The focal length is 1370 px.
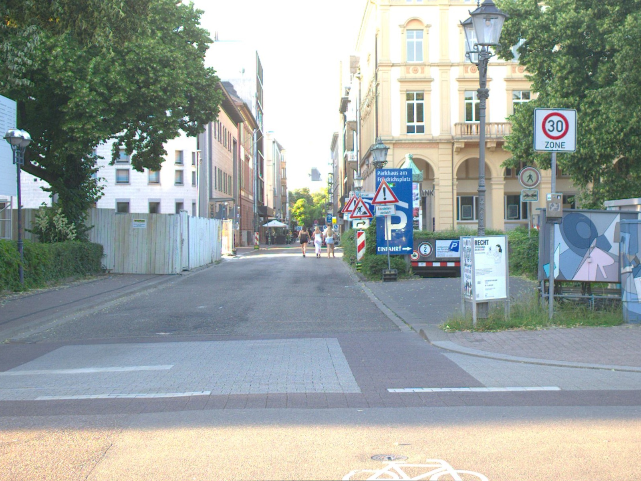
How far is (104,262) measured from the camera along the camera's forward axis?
43054 millimetres

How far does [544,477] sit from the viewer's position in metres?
7.51

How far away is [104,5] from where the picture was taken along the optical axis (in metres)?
18.9

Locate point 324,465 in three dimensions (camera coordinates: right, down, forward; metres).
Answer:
(0.02, 1.28, 7.89)

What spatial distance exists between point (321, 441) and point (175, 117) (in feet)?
106

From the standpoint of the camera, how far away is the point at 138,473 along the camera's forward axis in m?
7.73

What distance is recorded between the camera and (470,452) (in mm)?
8223

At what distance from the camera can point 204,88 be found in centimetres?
4148

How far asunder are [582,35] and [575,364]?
39416 millimetres

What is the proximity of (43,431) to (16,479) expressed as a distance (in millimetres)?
1879

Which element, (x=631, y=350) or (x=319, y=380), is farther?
(x=631, y=350)

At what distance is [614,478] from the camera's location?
7.43 metres

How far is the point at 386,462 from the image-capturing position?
26.2 ft

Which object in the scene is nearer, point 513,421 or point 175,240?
point 513,421

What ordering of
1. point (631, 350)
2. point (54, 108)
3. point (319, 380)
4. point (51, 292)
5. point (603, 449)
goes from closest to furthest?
1. point (603, 449)
2. point (319, 380)
3. point (631, 350)
4. point (51, 292)
5. point (54, 108)

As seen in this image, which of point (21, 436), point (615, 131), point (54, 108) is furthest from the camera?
point (615, 131)

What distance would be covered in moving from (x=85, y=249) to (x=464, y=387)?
29.2 metres

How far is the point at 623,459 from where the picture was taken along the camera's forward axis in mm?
8005

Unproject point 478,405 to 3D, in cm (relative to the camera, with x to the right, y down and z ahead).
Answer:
(120, 125, 1042)

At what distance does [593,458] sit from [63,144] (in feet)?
129

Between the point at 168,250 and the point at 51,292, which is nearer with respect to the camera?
the point at 51,292

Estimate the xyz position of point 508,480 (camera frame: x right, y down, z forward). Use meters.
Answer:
(1.02, 1.29, 7.43)

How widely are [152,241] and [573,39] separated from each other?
18.2 metres
